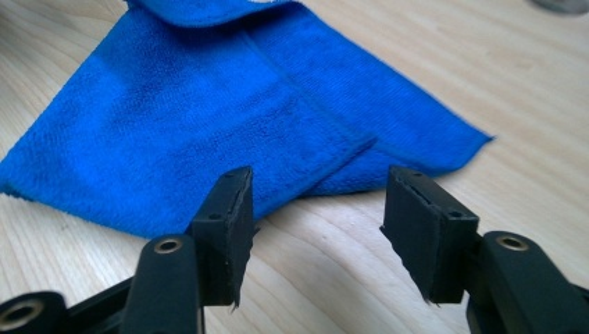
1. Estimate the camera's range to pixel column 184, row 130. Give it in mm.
Roughly 161 mm.
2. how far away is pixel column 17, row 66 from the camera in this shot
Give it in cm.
Roughly 19.8 cm.
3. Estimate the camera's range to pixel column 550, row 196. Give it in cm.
Roughly 14.8 cm.
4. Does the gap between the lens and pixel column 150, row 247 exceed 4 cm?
Yes.
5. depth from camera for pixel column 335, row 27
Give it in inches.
Roughly 8.7 in.
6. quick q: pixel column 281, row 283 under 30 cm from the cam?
Yes.
